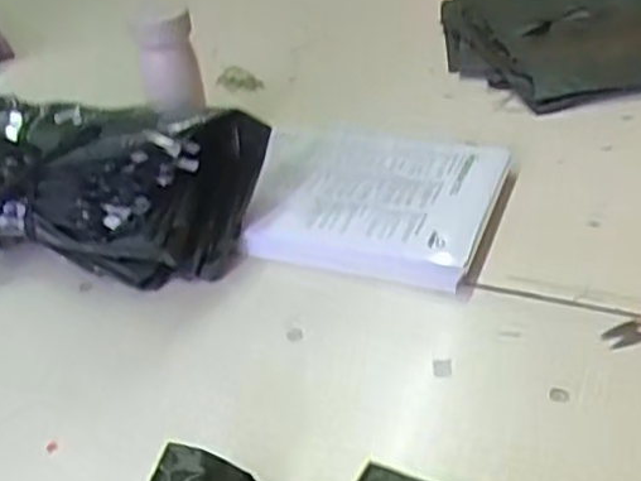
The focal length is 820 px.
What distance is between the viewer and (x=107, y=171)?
0.735 meters

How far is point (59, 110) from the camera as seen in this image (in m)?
0.887

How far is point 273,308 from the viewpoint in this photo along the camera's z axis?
728 mm

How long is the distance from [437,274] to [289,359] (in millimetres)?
154

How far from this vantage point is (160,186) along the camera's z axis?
0.750 m

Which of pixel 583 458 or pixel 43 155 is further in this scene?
pixel 43 155

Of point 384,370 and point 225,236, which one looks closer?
point 384,370

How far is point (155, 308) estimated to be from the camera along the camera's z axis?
0.748 meters

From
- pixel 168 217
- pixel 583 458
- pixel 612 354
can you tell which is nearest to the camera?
pixel 583 458

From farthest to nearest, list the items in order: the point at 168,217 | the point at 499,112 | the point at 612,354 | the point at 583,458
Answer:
1. the point at 499,112
2. the point at 168,217
3. the point at 612,354
4. the point at 583,458

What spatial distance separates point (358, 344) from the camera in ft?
2.235

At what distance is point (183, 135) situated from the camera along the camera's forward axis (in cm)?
75.2

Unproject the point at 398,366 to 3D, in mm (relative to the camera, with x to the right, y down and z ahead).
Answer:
(62, 102, 659)

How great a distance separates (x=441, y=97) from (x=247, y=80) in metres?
0.273

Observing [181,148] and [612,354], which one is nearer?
[612,354]

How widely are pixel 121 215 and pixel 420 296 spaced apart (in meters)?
0.280

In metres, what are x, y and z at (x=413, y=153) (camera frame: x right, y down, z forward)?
(0.097, -0.091, 0.856)

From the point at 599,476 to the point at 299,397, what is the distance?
0.229 meters

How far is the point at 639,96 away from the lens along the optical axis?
97.4cm

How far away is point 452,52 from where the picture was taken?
3.703ft

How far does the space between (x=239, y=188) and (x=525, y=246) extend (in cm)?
29.9

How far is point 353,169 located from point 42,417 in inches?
15.13

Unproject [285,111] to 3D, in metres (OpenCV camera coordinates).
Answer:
(-0.047, -0.175, 1.118)
